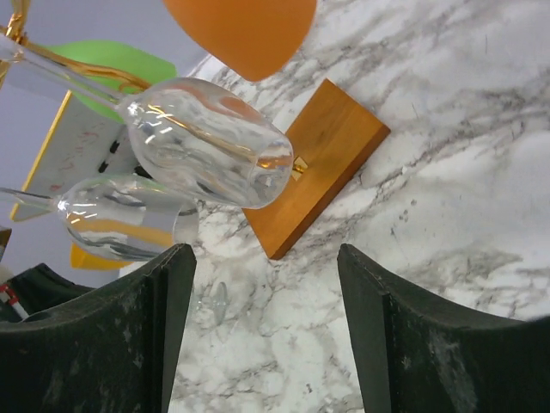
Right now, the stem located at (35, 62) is 9 inches from the gripper tips.
